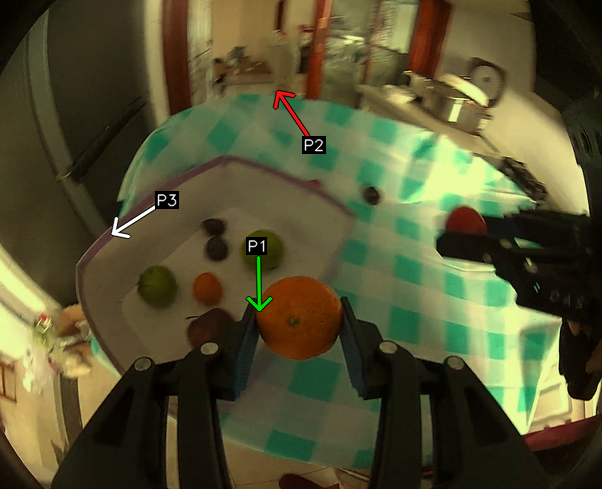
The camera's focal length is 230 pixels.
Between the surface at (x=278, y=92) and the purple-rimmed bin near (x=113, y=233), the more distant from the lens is the surface at (x=278, y=92).
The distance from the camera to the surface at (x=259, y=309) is 10.2 cm.
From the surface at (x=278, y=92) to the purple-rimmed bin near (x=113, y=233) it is 249.2 cm.
